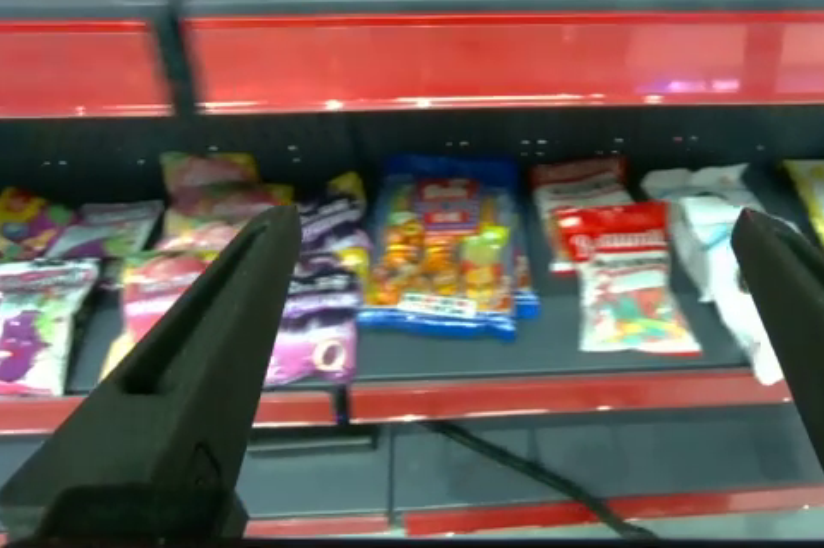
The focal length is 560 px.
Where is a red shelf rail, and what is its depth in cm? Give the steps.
Position in the image: (336, 62)
Edge pixels: (607, 12), (608, 103)
Span in the image = sqrt((608 - 607)^2 + (103 - 12)^2) = 91 px
Real span ≈ 3.8 cm
Depth = focal length * real span / span in the image = 560 * 3.8 / 91 = 23.4 cm
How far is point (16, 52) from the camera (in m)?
0.236
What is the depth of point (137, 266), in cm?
59.9
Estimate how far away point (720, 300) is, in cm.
59.2
